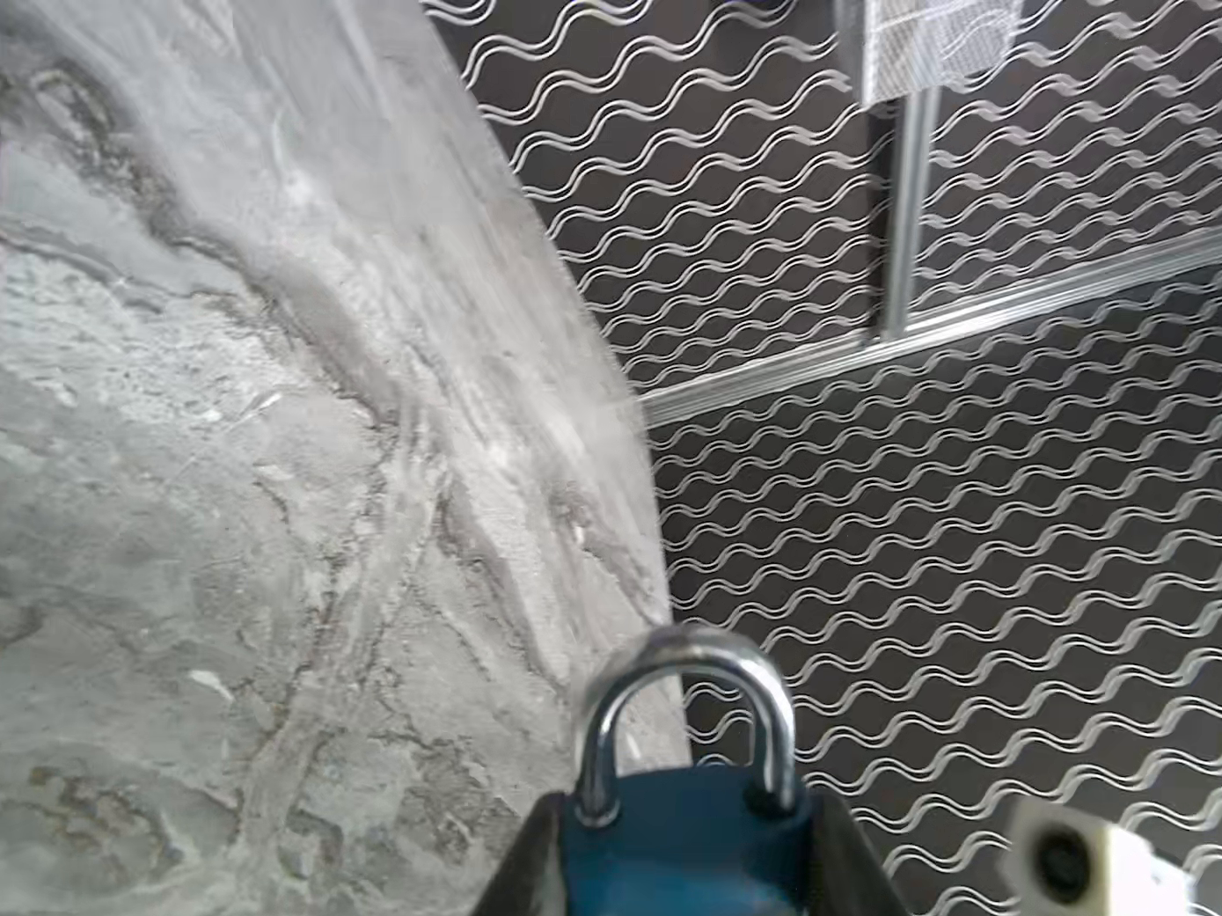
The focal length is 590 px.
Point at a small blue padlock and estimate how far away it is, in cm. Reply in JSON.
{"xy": [684, 848], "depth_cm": 8.2}
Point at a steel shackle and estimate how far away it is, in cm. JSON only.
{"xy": [678, 650], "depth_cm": 7.9}
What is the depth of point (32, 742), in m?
0.129
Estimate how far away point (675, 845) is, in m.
0.082
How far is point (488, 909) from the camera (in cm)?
6.6
